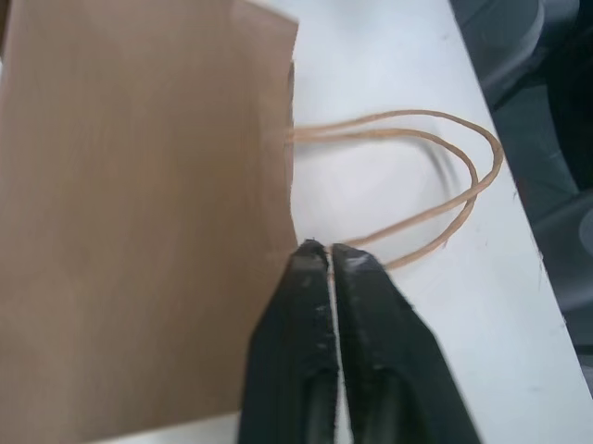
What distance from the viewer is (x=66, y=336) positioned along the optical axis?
0.307 ft

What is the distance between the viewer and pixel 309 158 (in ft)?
0.697

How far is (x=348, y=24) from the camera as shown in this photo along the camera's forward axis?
0.238 m

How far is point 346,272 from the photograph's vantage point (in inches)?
3.02

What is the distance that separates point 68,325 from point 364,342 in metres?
0.078

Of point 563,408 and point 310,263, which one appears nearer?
point 310,263

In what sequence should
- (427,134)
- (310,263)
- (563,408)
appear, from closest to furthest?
(310,263) < (563,408) < (427,134)

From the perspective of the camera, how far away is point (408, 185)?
0.672ft

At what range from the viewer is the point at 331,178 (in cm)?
20.9

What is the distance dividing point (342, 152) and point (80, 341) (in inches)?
6.34

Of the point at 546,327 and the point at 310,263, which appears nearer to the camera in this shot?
the point at 310,263

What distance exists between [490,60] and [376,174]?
0.307 meters

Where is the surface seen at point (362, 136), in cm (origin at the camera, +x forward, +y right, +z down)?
(21.5, 3.7, -5.2)

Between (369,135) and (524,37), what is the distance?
11.24 inches

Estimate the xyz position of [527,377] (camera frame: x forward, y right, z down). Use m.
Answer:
(0.176, 0.109, 0.073)

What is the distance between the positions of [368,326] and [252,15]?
15.6 centimetres

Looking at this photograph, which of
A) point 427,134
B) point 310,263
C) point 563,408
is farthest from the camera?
point 427,134

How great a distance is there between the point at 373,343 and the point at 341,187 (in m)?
0.151

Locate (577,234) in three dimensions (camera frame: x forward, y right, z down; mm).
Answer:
(332, 251, 8)

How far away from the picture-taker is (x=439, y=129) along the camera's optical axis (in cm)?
21.3

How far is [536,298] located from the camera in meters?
0.186

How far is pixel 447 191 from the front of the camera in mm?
202
